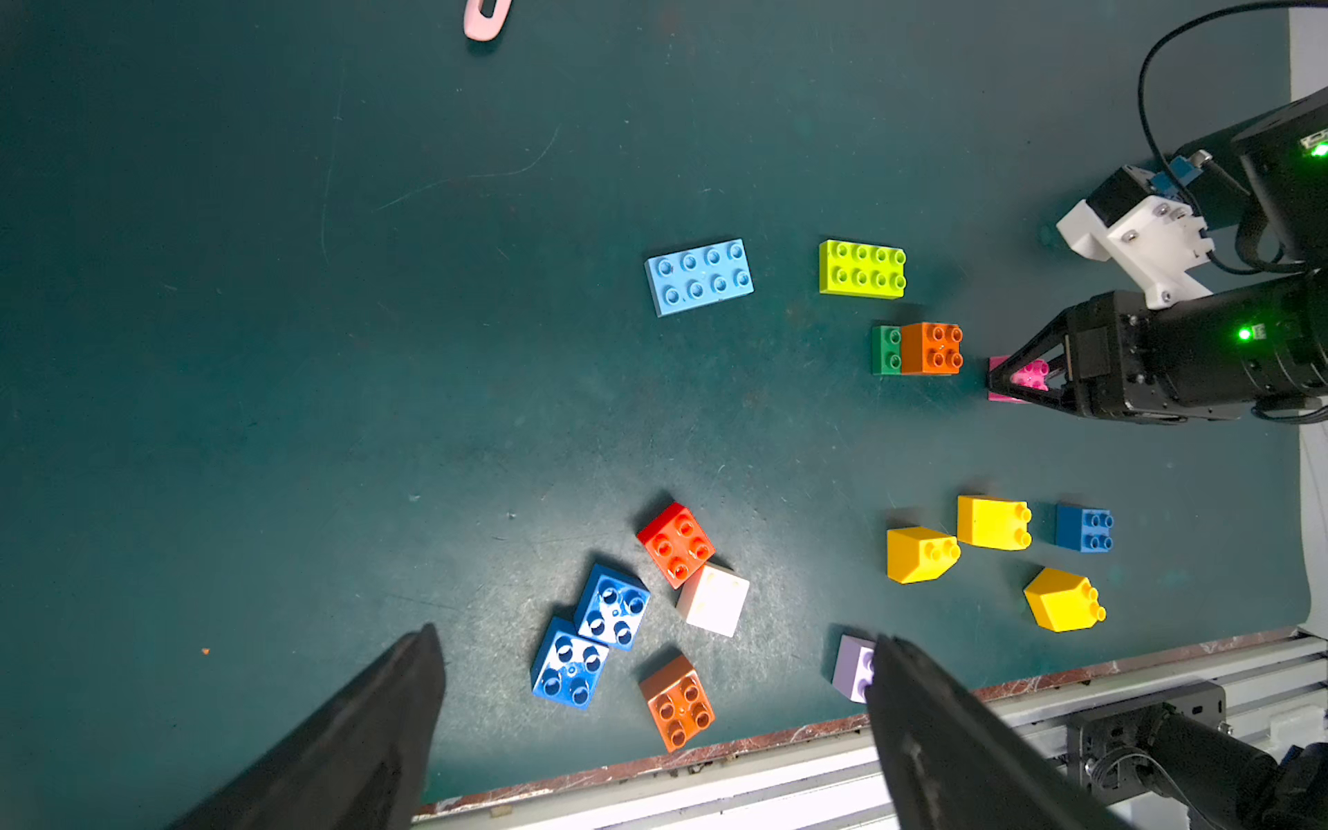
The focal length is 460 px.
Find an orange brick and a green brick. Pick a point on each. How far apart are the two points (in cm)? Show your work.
Orange brick: pixel (932, 348), depth ~ 30.2 cm
Green brick: pixel (886, 350), depth ~ 31.5 cm
Gap across the image ~ 2.4 cm
Depth gap = 31.5 - 30.2 = 1.3 cm
Total distance = sqrt(gap across the image**2 + depth gap**2) = sqrt(2.4**2 + 1.3**2) = 2.7 cm
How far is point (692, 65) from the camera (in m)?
0.285
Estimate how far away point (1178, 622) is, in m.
0.424
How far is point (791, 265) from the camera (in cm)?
30.4
